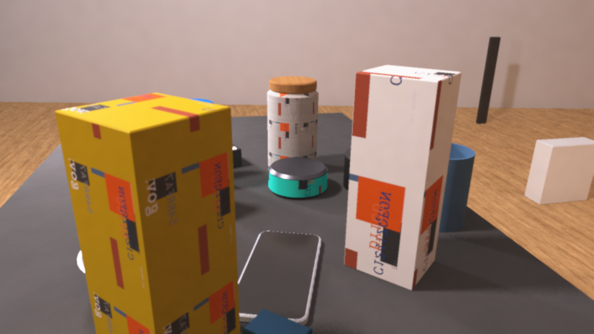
Input: depth from camera for the phone at [280, 276]
I need it in centimetres. No need to be exact. Number only.
Output: 42
Input: I need the actual distance from the phone at [280, 276] to point [105, 107], not the on-screen one. I need it in centimetres. No need to be exact. Number only.
Output: 23
Input: From where this photo was taken, how far away is the box at [398, 169]? I need it in centimetres. No need to be exact. Number only.
Output: 38
